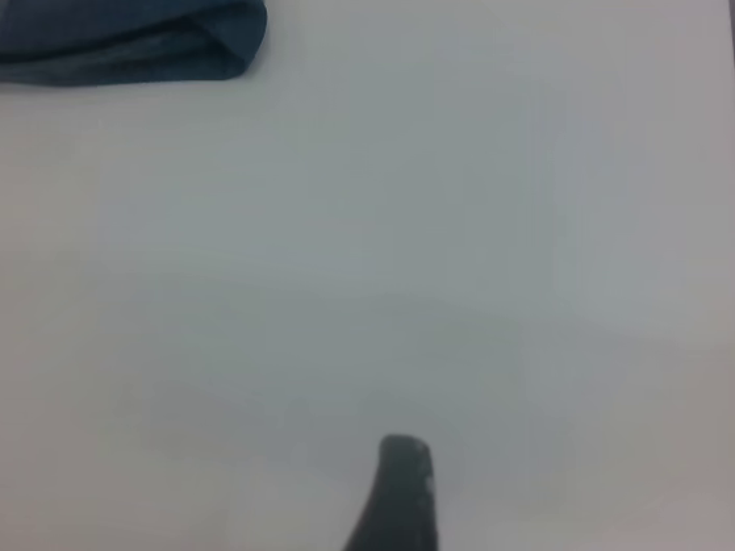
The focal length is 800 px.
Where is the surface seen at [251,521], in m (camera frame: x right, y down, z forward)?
(-0.059, 0.126, 0.410)

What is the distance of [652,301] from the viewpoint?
491mm

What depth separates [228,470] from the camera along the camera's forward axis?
1.388ft

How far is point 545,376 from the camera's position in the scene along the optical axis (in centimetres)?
46.0

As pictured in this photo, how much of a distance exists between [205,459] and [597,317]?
242 mm

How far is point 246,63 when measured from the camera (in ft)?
1.853

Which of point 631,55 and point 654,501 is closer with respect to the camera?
point 654,501

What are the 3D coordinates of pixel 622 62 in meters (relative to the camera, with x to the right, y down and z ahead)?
(0.188, -0.158, 0.602)

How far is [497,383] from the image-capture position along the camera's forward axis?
457mm

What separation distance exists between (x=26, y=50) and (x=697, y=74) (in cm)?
47.4

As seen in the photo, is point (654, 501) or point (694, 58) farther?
point (694, 58)

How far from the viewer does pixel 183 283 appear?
1.568 ft

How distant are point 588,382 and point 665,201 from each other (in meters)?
0.149

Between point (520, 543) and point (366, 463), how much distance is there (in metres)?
0.087

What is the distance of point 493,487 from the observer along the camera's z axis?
42.5 cm

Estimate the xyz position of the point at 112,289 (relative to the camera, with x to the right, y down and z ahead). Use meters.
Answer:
(-0.152, 0.009, 0.472)

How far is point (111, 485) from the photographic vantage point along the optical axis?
1.363ft

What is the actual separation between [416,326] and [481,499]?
0.345 ft

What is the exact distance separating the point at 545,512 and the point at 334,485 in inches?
4.31

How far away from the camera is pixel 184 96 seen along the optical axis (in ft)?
1.825

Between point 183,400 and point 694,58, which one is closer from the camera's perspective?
point 183,400
